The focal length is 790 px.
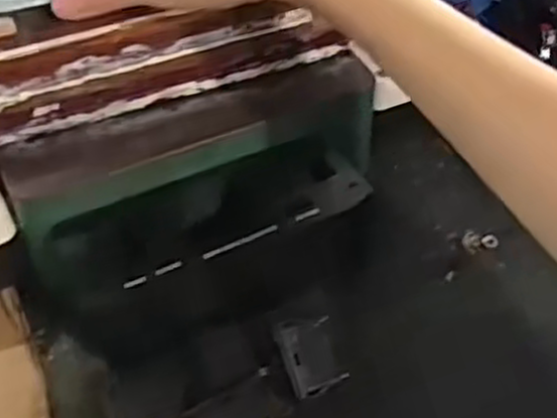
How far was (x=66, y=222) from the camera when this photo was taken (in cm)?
39.3

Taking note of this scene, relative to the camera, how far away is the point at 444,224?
0.440 m

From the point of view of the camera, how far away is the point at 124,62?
1.316 ft

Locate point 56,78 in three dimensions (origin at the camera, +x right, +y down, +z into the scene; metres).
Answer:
(-0.104, -0.063, 0.392)

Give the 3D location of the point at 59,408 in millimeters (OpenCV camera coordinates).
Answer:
(-94, 87, 376)

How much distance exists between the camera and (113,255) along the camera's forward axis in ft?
1.268

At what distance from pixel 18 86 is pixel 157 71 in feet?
0.209

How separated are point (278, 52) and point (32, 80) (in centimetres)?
12.3

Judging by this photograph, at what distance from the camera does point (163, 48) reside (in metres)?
0.408

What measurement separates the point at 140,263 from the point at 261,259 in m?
0.056

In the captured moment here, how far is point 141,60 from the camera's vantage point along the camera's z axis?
40.4cm

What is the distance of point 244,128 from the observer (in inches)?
16.21

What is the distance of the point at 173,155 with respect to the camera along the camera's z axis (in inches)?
15.90

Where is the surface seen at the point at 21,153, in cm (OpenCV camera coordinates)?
(-12.0, -2.8, 39.5)

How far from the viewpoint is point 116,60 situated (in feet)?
1.308

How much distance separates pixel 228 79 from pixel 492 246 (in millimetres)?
169
